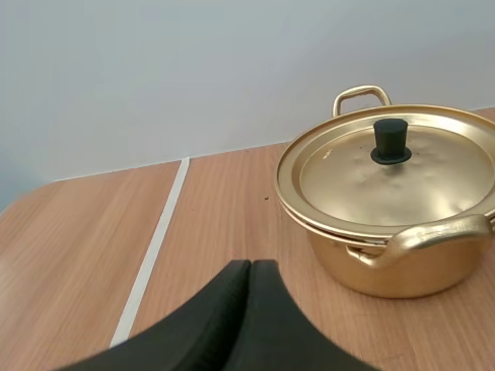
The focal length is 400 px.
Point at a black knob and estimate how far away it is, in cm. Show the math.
Pixel: (390, 131)
Edge pixels: (391, 119), (391, 163)
Apparent size = 163 − 119 = 44 px
Physical size ≈ 3.0 cm
Depth = focal length × physical size ÷ apparent size = 400 × 3.0 ÷ 44 = 27.3 cm
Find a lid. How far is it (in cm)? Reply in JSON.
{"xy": [378, 171], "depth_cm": 26.3}
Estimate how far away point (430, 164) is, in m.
0.261
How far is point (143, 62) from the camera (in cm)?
43.5
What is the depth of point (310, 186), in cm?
27.4
